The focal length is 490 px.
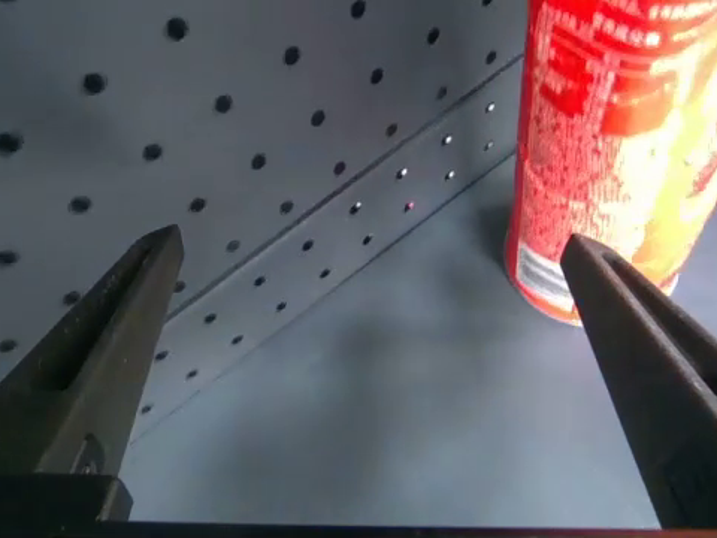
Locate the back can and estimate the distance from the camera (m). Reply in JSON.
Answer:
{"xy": [632, 135], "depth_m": 0.137}

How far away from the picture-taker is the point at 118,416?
89mm

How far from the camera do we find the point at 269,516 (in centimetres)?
18.7

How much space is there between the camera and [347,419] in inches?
7.90

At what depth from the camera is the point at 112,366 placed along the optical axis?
0.087 meters

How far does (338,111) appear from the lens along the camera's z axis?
16.3 cm

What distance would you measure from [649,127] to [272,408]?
16.8 centimetres

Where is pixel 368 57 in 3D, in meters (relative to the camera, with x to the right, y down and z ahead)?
(0.003, -0.067, 0.155)

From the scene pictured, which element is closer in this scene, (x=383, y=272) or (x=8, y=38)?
(x=8, y=38)

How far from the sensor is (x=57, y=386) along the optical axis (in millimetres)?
81

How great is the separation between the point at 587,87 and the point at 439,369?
118 millimetres

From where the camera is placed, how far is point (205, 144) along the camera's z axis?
0.142 metres

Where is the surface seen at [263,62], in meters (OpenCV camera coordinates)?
(-0.027, -0.058, 0.136)

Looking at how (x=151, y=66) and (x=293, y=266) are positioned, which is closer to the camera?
(x=151, y=66)

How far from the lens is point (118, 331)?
9.0 cm

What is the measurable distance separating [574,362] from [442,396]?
0.054m

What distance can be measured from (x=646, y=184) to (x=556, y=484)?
107 mm

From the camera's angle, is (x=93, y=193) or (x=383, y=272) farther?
(x=383, y=272)
